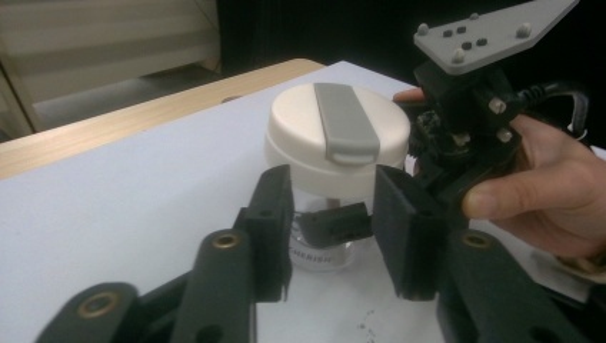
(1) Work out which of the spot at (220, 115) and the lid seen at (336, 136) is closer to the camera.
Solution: the lid seen at (336, 136)
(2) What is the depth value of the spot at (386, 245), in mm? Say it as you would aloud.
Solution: ninety-two millimetres
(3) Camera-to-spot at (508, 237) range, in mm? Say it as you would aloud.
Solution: two hundred seventy-two millimetres
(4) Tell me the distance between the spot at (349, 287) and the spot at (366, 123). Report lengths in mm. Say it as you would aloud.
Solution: one hundred twenty-one millimetres
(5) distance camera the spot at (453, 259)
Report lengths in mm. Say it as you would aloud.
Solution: sixty-six millimetres
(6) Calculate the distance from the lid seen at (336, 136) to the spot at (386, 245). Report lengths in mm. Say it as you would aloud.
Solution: sixty-seven millimetres
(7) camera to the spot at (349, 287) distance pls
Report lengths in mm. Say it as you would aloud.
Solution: two hundred seventeen millimetres
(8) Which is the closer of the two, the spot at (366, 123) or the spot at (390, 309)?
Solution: the spot at (366, 123)
